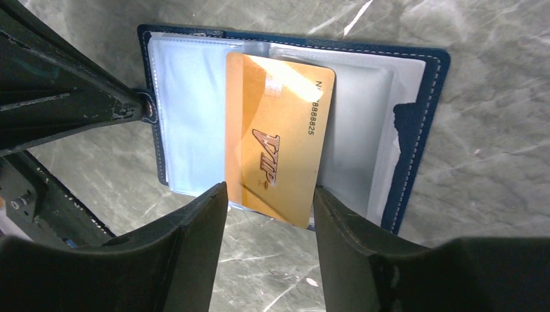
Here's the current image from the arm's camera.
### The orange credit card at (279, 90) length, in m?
0.083 m

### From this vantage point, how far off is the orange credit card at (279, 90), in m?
0.134 m

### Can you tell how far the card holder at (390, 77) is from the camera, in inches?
4.8 in

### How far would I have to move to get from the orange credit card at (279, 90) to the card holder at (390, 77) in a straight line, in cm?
5.0 cm

